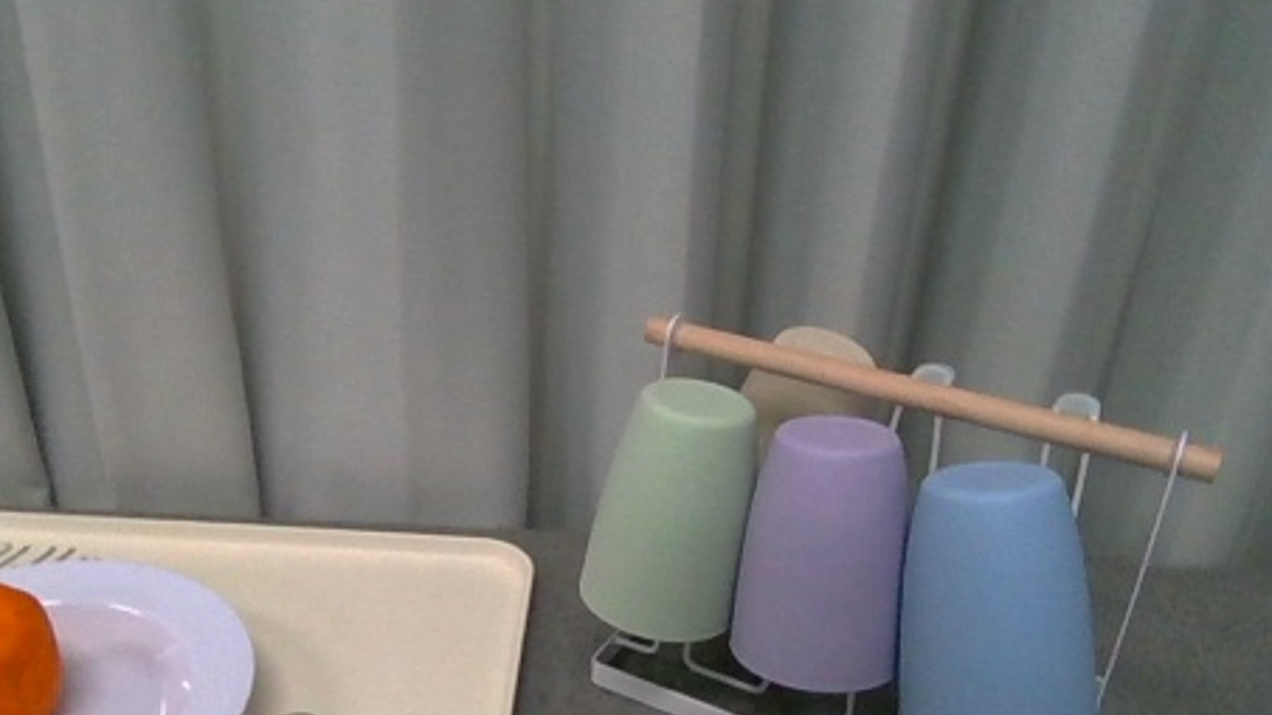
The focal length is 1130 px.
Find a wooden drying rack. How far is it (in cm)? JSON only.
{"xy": [1132, 446], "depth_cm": 44.9}
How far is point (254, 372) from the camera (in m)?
0.702
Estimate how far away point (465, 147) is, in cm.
61.1
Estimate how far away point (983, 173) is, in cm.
63.8
